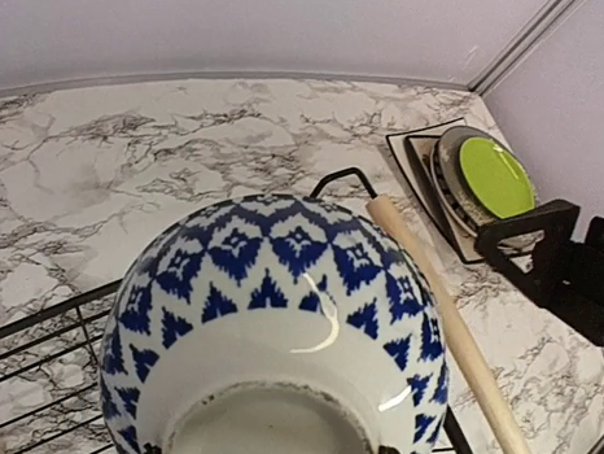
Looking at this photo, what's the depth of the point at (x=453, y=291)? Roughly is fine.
Approx. 56 centimetres
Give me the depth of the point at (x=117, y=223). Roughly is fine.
Approx. 42 centimetres
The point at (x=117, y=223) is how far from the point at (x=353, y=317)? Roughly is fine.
Approx. 38 centimetres
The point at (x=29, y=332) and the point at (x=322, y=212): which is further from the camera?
The point at (x=29, y=332)
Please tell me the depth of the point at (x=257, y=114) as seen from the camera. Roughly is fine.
Approx. 56 centimetres
